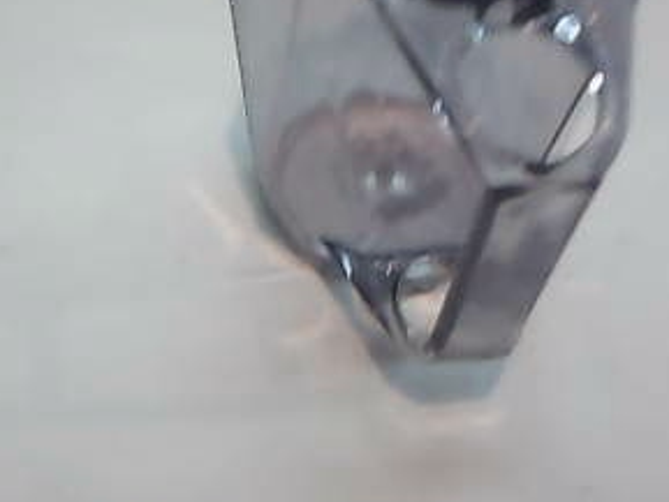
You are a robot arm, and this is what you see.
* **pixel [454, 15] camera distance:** 0.155 meters
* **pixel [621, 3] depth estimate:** 0.163 meters
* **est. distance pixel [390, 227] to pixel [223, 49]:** 0.094 meters
